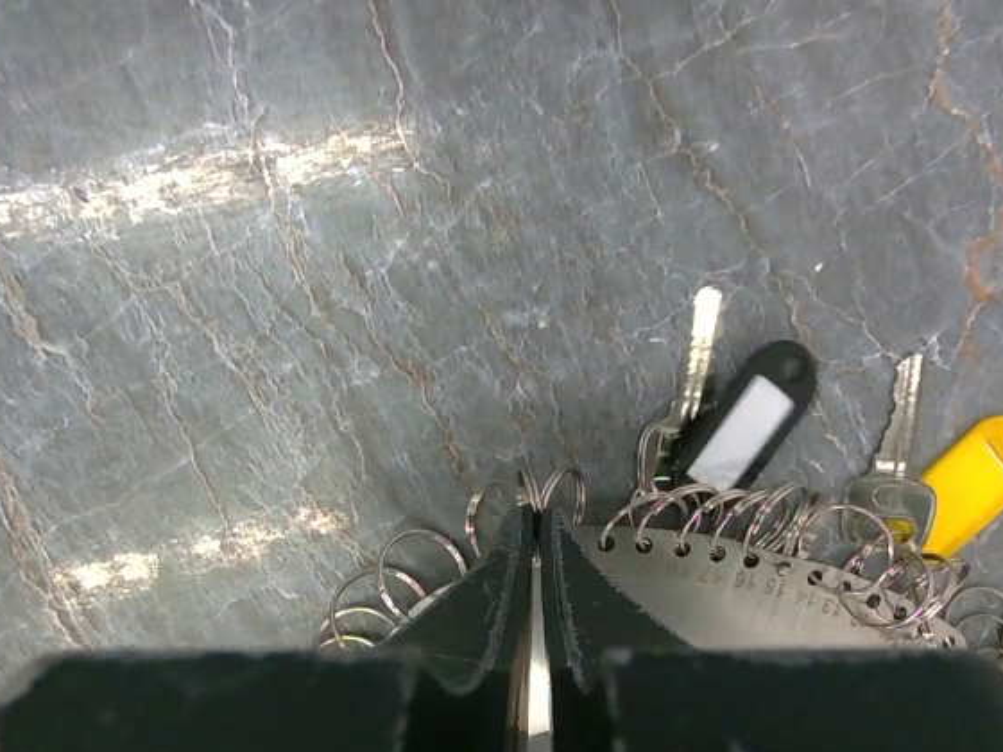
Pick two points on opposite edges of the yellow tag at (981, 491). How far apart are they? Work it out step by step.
Real size ≈ 2.2 cm
Endpoints: (947, 453), (1000, 512)
Size in the image = √((1000 − 947)² + (512 − 453)²) = 79 px
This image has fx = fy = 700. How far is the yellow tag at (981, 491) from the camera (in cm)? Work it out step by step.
Distance = focal length × real size / size in the image = 700 × 2.2 / 79 = 19.5 cm
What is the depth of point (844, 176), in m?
0.169
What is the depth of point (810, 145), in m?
0.167
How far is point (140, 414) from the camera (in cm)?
15.1
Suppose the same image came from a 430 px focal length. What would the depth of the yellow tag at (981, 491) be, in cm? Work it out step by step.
Distance = focal length × real size / size in the image = 430 × 2.2 / 79 = 12.0 cm
